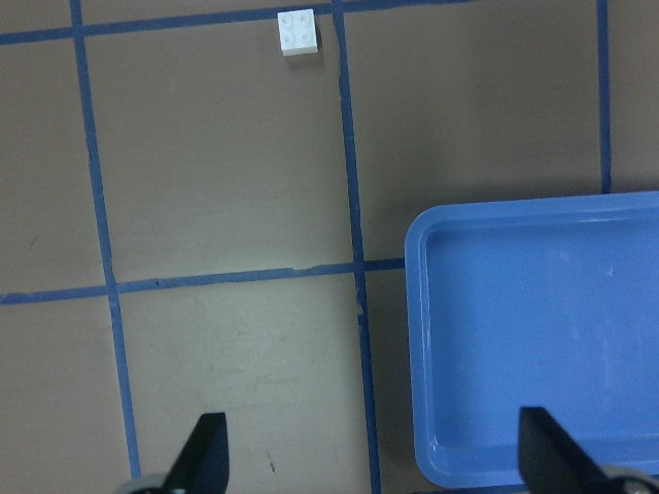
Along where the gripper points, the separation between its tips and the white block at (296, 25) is 28.5 cm.
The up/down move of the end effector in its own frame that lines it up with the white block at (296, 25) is 22.3 cm up.
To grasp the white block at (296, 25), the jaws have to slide left.
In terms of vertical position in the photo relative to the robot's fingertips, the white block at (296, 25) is further up.
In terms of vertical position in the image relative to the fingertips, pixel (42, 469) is further down.
